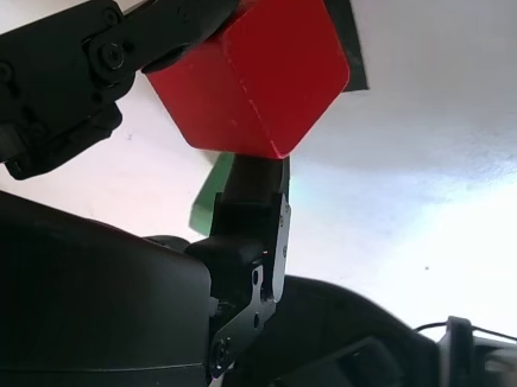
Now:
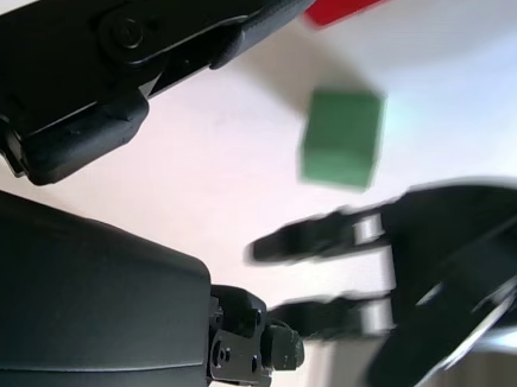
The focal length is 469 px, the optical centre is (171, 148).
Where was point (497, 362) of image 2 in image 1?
hidden
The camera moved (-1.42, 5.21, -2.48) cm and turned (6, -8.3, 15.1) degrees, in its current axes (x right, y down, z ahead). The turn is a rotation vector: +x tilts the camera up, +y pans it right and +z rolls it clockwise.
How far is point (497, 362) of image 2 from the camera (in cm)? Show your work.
Same point in image 1: hidden, so can't triangulate
Depth by eye ~ 142.0 cm
